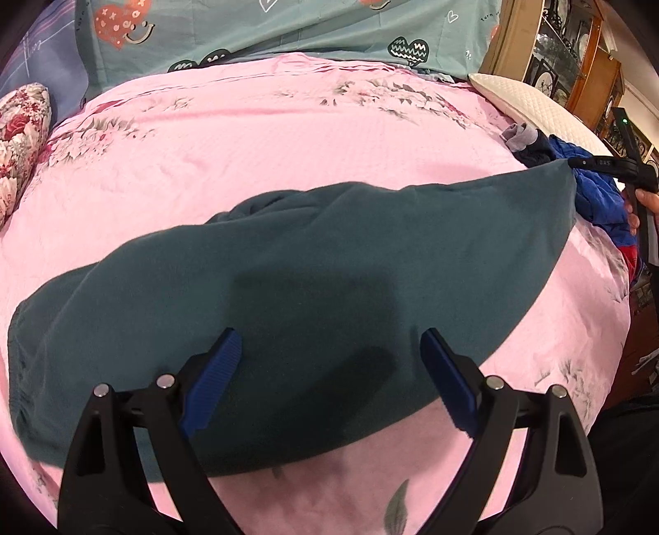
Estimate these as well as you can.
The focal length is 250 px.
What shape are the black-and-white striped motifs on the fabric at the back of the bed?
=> Heart-shaped
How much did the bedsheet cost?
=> Can't tell from the photo
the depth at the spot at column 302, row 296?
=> 131 mm
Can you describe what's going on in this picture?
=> Two black gripper fingers with blue pads are in front of a dark green cloth spread on a pink floral bed, while another black gripper at the right holds up one end of the cloth.
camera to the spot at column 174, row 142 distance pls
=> 239 mm
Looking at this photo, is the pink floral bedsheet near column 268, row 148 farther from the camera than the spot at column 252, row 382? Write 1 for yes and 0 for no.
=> 1
